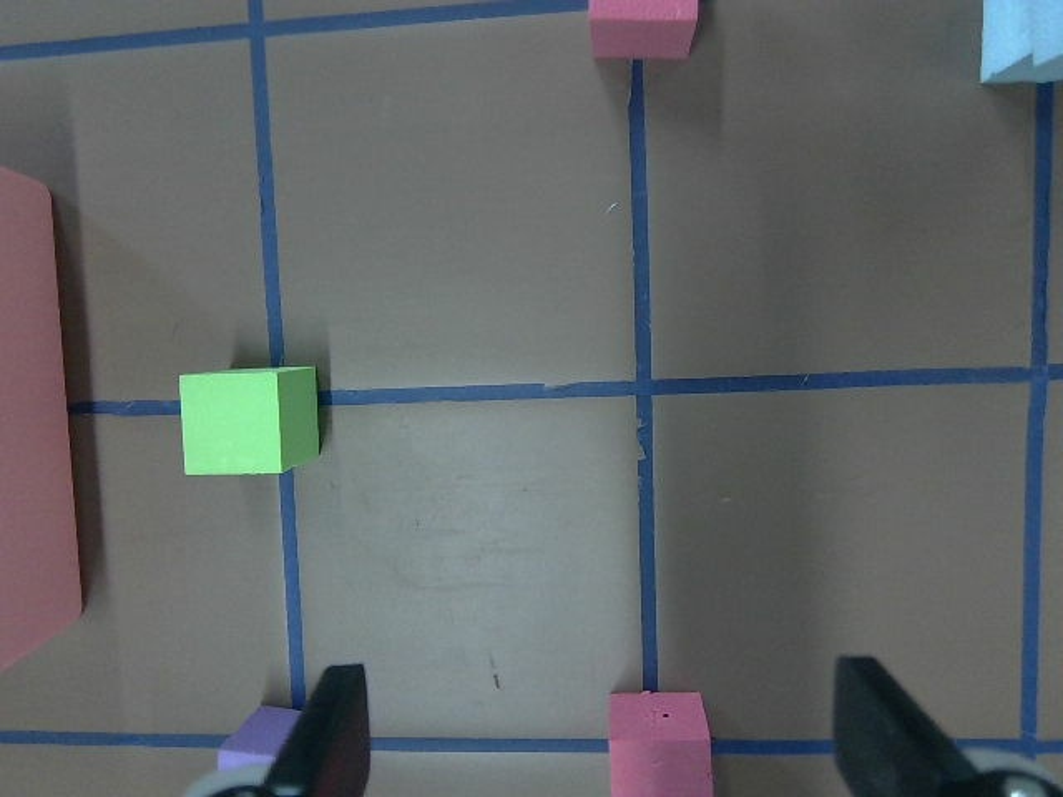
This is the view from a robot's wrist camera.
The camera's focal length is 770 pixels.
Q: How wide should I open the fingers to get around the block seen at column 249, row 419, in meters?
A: 0.08 meters.
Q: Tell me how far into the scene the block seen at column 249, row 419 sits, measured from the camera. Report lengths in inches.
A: 18 inches.
